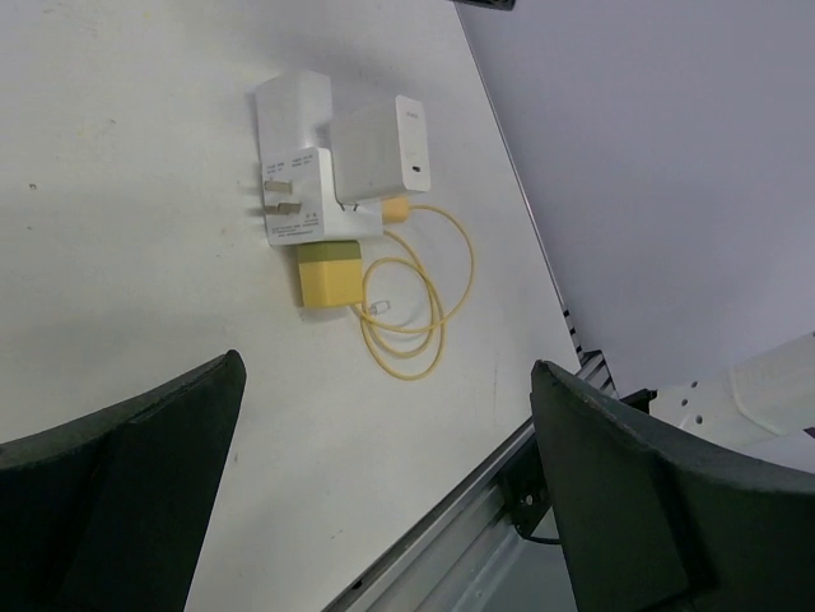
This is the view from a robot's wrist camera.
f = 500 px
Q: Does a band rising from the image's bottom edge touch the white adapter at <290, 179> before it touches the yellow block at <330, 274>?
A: No.
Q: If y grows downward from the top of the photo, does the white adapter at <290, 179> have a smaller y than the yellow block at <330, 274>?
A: Yes.
